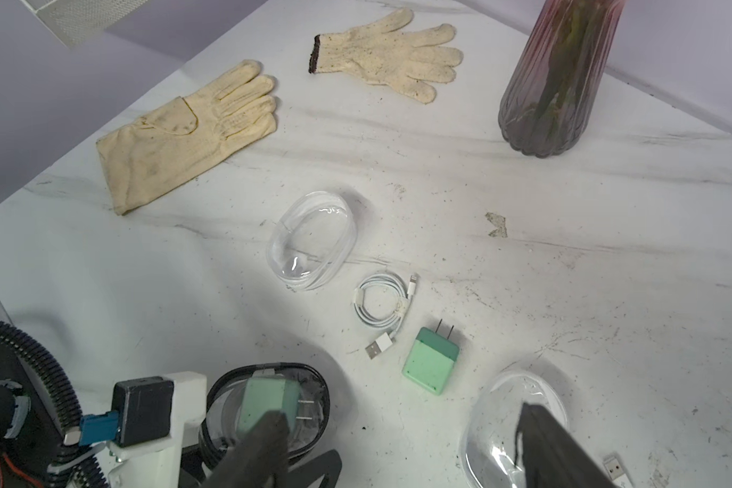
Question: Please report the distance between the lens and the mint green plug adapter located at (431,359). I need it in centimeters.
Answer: The mint green plug adapter located at (431,359) sits about 33.2 centimeters away.

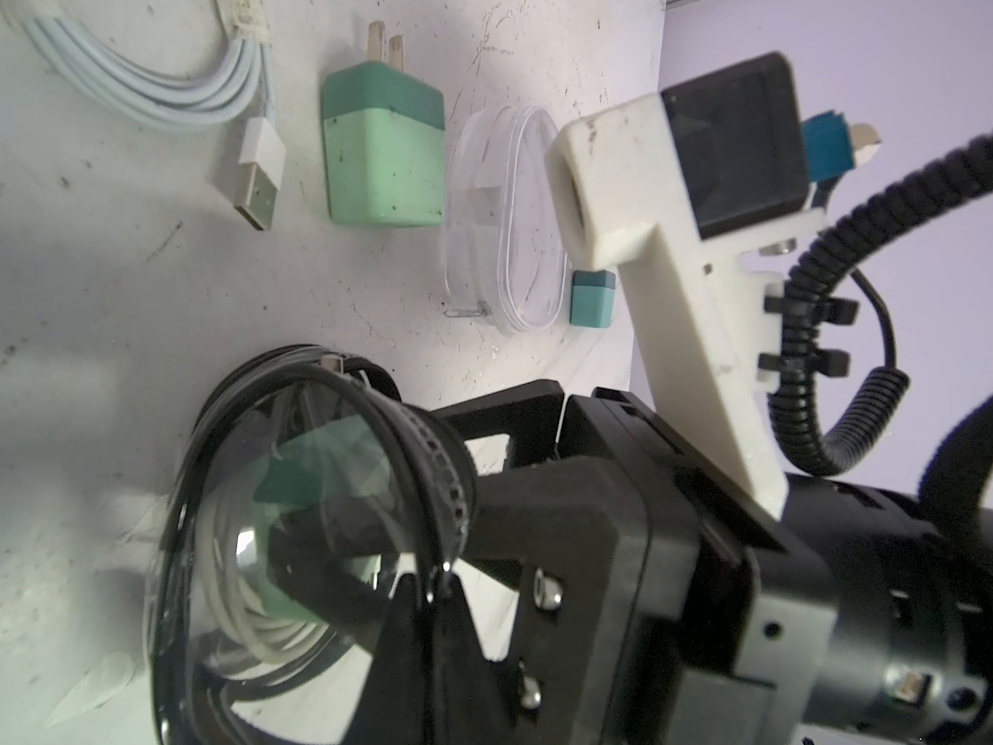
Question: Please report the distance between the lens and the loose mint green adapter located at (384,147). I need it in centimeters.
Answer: The loose mint green adapter located at (384,147) sits about 14.3 centimeters away.

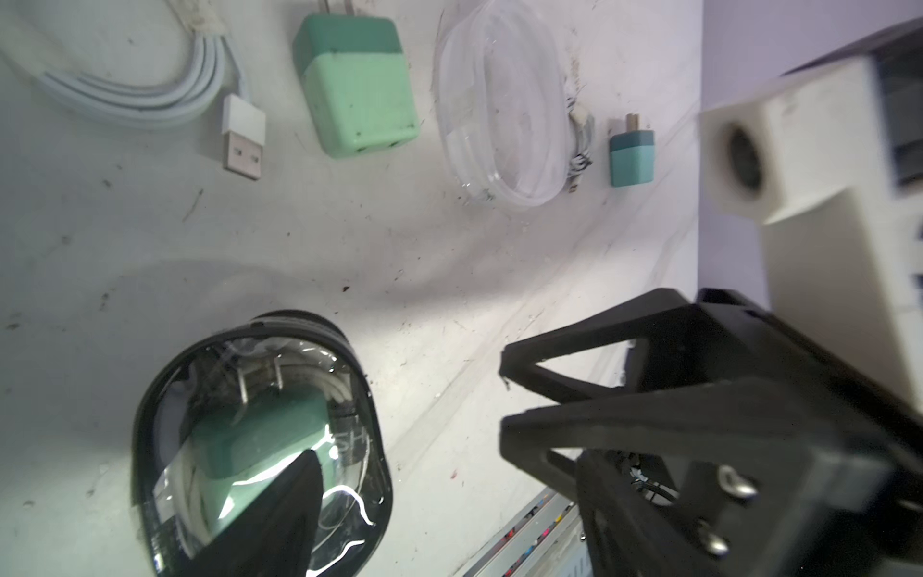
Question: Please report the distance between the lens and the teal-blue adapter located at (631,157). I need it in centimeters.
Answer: The teal-blue adapter located at (631,157) sits about 30.4 centimeters away.

